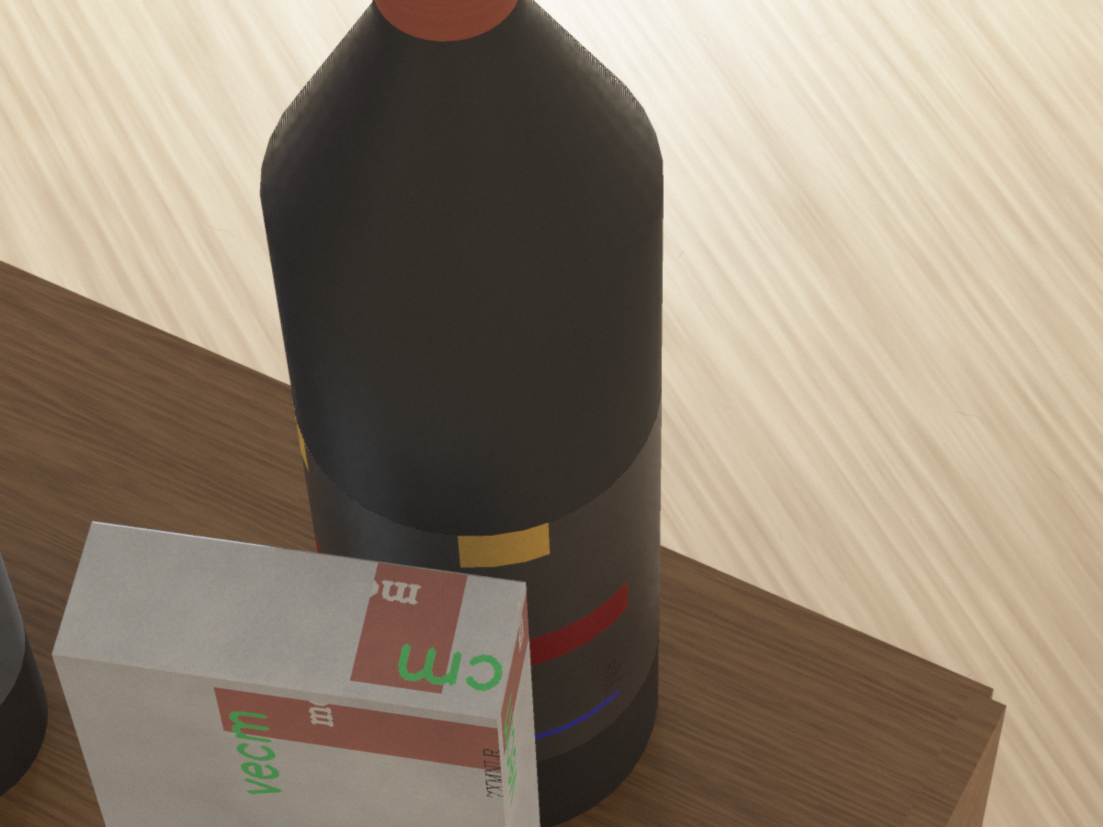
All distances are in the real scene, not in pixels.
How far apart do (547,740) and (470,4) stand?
25.6cm

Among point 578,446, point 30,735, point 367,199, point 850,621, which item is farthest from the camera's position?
point 850,621

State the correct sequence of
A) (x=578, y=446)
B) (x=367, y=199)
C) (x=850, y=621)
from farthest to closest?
(x=850, y=621) > (x=578, y=446) > (x=367, y=199)

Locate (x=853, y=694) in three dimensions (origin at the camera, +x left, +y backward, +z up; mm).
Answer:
(-84, -874, -78)

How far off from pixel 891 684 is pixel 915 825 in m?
0.044

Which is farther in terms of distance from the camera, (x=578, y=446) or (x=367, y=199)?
(x=578, y=446)

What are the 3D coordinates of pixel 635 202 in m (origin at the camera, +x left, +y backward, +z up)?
(-0.018, -0.669, 0.045)

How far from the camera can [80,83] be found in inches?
64.94

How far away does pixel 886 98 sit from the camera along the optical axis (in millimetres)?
1631

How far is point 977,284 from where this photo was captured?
61.56 inches

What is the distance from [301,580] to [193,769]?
0.059m

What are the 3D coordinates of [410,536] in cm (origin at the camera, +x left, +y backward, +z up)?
(3.3, -72.8, -2.8)

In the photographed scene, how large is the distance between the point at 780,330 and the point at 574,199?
0.904 metres

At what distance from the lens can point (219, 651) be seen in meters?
0.688

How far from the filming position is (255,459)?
0.921 metres

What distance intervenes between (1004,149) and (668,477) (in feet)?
0.867

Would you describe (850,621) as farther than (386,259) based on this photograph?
Yes

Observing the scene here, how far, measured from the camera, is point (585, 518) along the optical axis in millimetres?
732

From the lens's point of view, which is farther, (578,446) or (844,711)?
(844,711)

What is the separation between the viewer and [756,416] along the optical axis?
152.3 cm

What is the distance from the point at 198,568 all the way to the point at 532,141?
0.130 m

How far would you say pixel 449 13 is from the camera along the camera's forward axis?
2.021 feet

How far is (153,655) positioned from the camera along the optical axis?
0.688 metres
